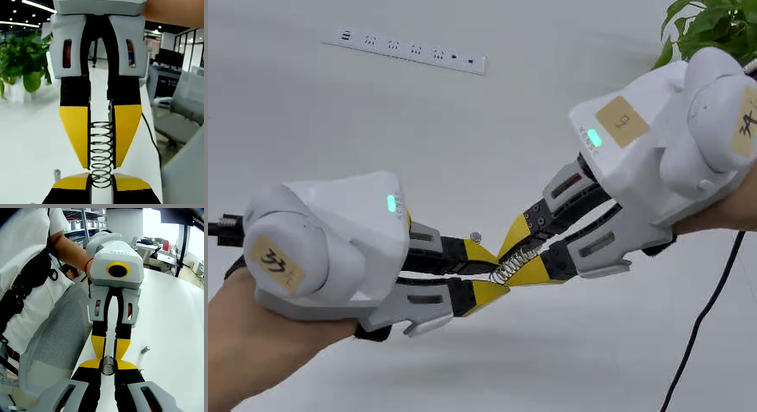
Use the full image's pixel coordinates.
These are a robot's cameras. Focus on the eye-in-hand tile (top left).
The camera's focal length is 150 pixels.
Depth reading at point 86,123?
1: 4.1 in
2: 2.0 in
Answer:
1
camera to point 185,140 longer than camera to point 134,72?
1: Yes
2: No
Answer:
1
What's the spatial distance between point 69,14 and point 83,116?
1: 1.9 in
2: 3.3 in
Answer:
2
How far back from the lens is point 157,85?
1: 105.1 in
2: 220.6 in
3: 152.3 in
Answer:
1
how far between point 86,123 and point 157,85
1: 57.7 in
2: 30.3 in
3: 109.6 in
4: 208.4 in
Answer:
3
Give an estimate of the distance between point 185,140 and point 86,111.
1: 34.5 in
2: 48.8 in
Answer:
2
